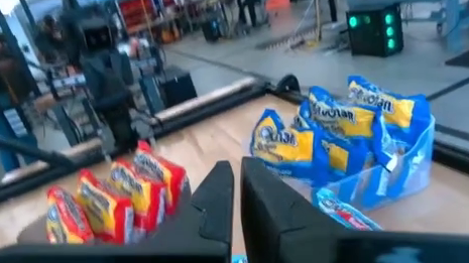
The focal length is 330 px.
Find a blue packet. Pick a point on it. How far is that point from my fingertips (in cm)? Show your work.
Where the fingertips would meet: pixel (232, 178), depth ≈ 10.9 cm
Blue packet: pixel (353, 121), depth ≈ 35.6 cm
Ahead = object depth − fingertip depth = 35.6 − 10.9 = 24.7 cm
Right of the fingertips ≈ 15.7 cm
Down from the fingertips ≈ -2.0 cm
Total distance = √(ahead² + right² + down²) = √(24.7² + 15.7² + (-2.0)²) = 29.3 cm
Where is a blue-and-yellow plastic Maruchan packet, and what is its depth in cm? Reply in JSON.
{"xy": [285, 147], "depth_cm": 36.3}
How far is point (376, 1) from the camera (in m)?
3.06
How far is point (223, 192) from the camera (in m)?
0.08
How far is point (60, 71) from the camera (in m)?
0.51
